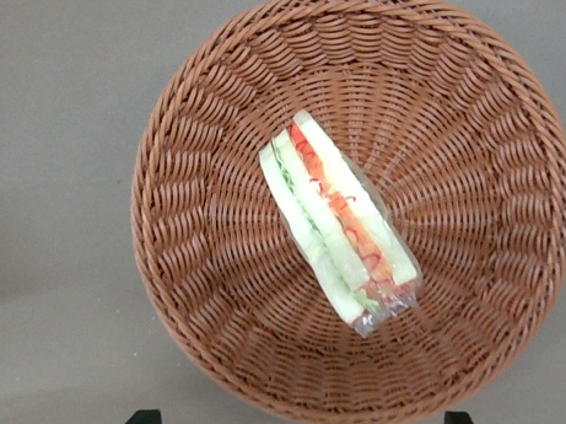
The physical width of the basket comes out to 290mm.
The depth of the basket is 327mm.
